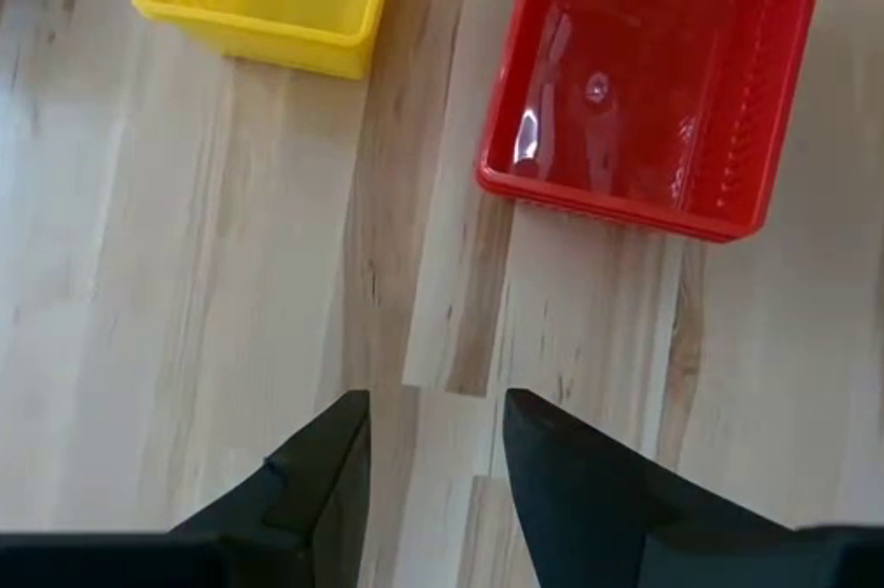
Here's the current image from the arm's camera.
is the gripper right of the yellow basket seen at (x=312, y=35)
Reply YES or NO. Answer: YES
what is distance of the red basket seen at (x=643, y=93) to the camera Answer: About 29.6 centimeters
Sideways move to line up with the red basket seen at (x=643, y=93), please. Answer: 12.1 centimeters to the right
